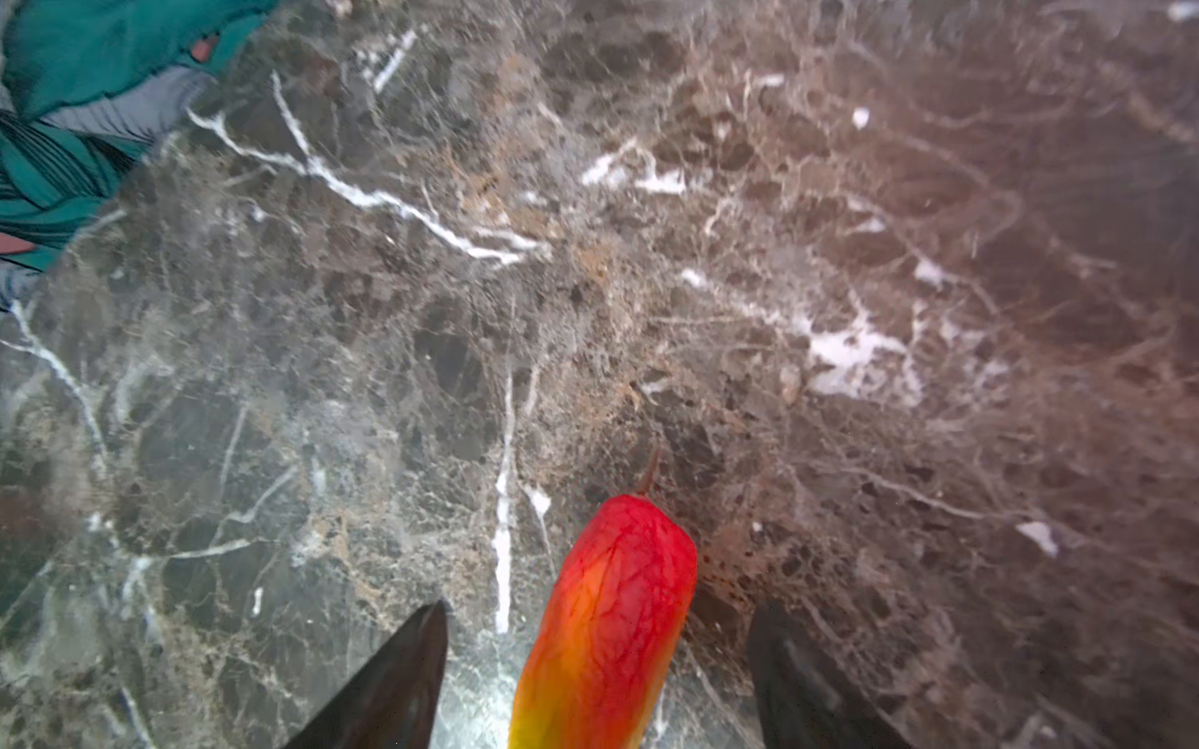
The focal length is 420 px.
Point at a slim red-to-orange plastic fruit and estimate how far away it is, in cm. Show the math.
Position in the image: (593, 677)
Opposite edges: (545, 612), (670, 658)
Size in pixels = sqrt((670 - 545)^2 + (658 - 612)^2) = 133 px
True size: about 3.4 cm
Depth = focal length * true size / size in pixels = 420 * 3.4 / 133 = 10.7 cm
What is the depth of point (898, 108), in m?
0.149
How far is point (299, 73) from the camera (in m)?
0.250
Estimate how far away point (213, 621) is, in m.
0.172
